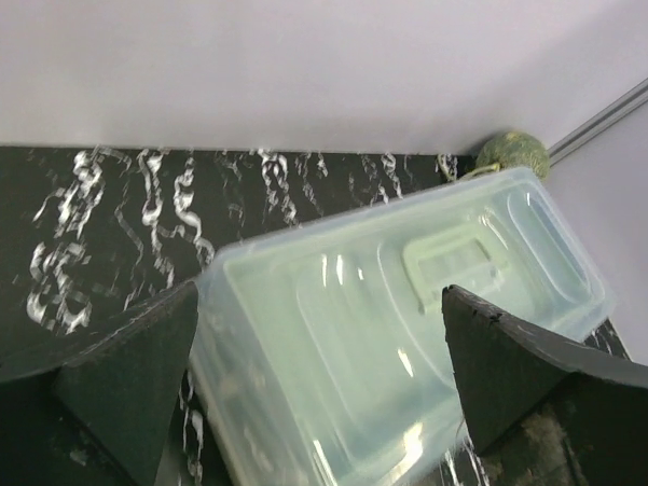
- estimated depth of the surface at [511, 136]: 72.2 cm.
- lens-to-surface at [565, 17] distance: 52.8 cm.
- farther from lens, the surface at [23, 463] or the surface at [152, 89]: The surface at [152, 89].
